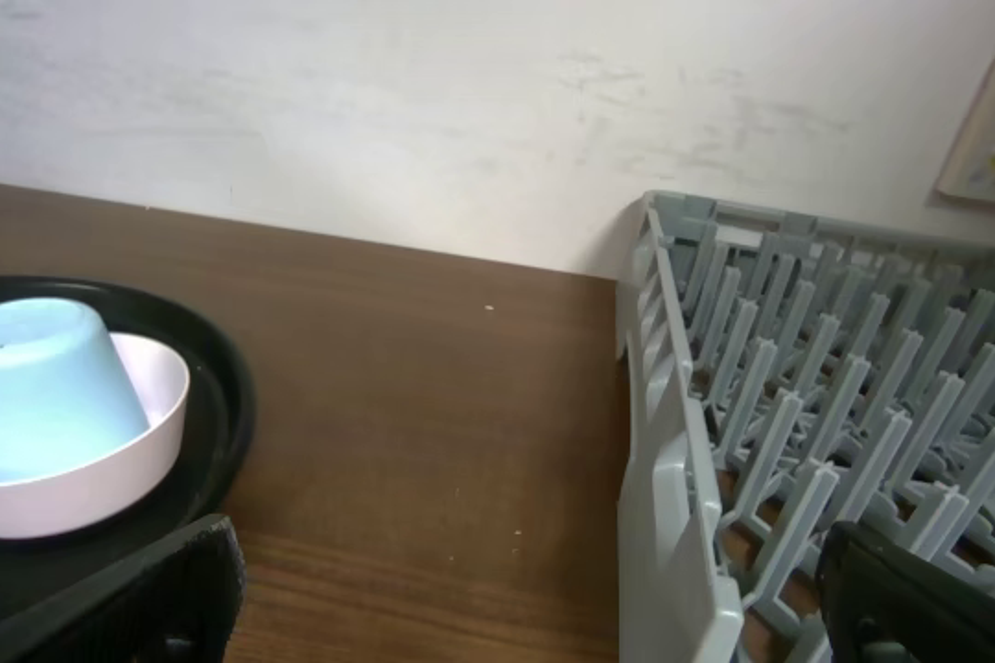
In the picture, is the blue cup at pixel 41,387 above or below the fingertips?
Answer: above
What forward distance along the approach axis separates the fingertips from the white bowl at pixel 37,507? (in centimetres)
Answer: 13.4
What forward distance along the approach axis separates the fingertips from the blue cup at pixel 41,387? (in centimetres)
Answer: 14.9
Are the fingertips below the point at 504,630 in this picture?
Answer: no
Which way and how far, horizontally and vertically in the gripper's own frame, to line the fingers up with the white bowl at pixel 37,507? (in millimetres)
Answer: left: 217, down: 111
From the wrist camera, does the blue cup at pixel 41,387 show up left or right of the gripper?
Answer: left
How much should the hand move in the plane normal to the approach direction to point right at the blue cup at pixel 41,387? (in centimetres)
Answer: left: 20.9, down: 5.8
